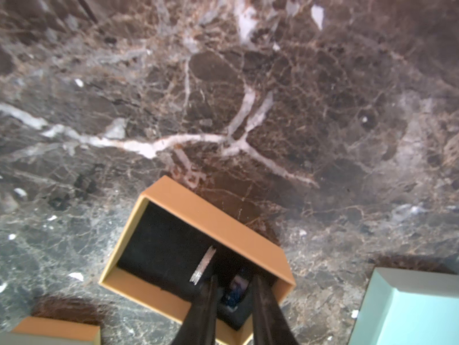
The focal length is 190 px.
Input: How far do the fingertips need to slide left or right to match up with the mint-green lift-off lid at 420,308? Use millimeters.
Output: right by 99
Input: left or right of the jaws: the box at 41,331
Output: left
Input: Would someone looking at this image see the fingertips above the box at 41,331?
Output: yes
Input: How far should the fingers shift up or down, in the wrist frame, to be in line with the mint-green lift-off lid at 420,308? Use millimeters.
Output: down by 15
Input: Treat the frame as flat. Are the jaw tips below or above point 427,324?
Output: above
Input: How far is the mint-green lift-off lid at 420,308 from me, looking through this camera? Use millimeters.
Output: 102
